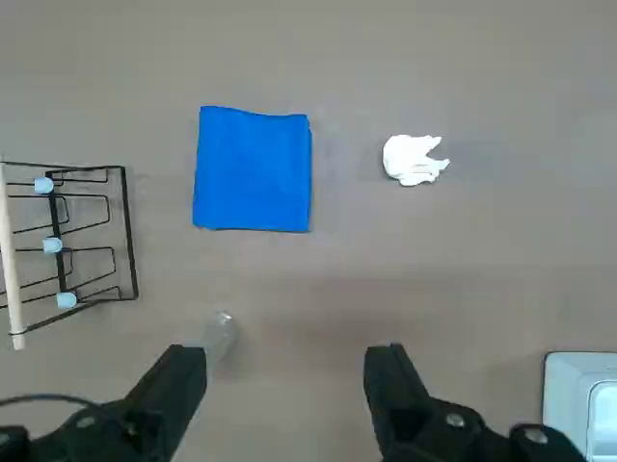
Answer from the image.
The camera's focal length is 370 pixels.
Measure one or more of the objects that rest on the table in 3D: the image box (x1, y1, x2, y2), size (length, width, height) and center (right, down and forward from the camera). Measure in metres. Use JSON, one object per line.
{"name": "blue folded cloth", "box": [193, 106, 311, 232], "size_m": [0.186, 0.183, 0.035], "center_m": [-0.086, -0.096, 0.598]}

